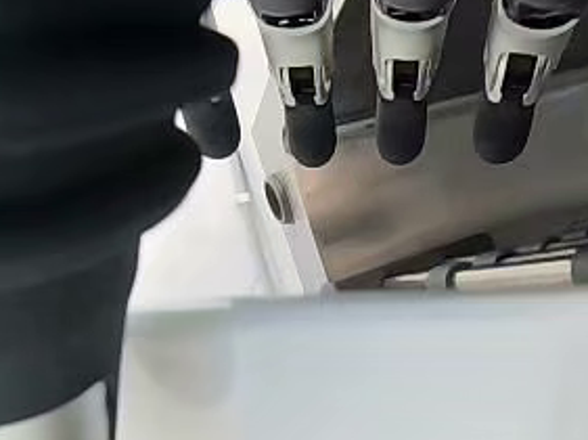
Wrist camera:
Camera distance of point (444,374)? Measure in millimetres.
Roughly 101 millimetres

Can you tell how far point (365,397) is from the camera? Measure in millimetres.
Roughly 105 millimetres

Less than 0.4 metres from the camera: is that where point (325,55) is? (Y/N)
Y

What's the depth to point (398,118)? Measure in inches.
Roughly 7.1 inches

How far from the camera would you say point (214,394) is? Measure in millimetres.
Roughly 108 millimetres

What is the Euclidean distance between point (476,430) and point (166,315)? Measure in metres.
Roughly 0.054 metres

